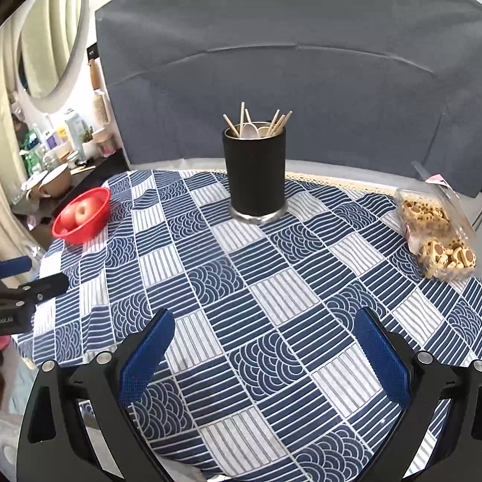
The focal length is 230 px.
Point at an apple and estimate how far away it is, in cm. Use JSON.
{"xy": [88, 206], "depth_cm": 39.2}
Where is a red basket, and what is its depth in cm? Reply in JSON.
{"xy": [94, 225], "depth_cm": 39.9}
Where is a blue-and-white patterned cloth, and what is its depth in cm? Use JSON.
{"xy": [263, 389], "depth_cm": 23.1}
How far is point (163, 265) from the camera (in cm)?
36.7
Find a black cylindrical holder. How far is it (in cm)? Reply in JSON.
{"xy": [254, 163], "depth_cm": 34.5}
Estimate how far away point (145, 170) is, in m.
0.604
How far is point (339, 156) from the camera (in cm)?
54.1
